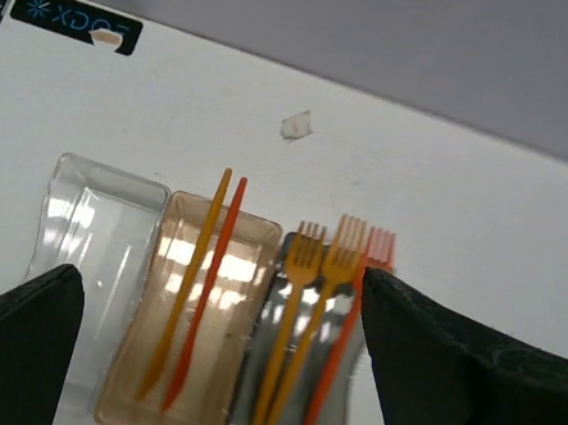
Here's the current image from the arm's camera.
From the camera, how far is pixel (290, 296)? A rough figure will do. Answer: 35 cm from the camera.
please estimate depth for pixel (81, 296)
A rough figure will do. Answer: It's about 14 cm away.
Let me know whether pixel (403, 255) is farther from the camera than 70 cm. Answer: no
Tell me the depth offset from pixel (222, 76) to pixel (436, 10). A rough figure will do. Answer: Something like -10 cm.
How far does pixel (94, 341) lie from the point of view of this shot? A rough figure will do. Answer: Pixel (94, 341) sits about 37 cm away.
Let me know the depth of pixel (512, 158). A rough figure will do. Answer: 46 cm, roughly.
